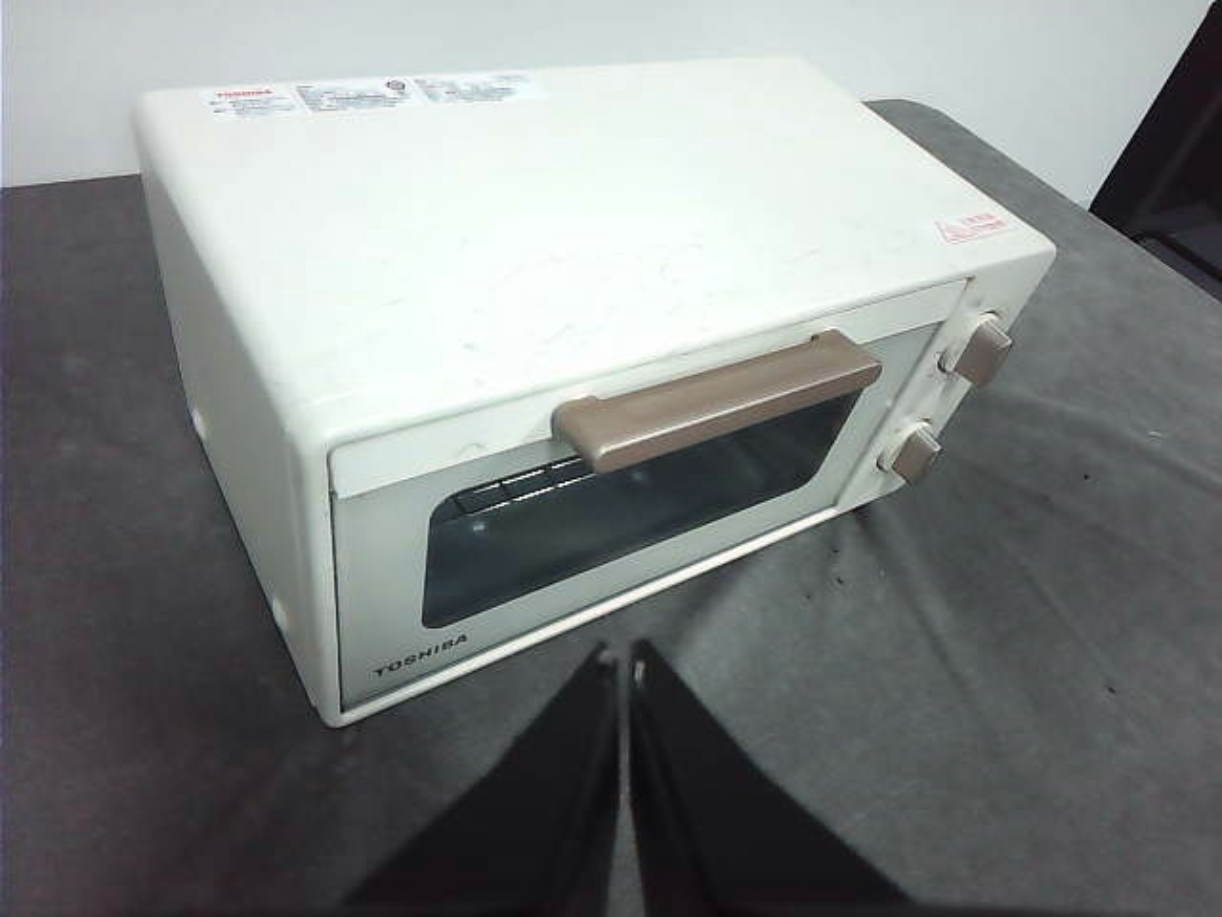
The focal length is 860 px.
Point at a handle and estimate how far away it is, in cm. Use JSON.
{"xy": [621, 430], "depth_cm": 28.7}
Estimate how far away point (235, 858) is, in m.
0.351
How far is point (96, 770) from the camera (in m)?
0.363
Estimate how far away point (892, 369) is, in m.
0.422
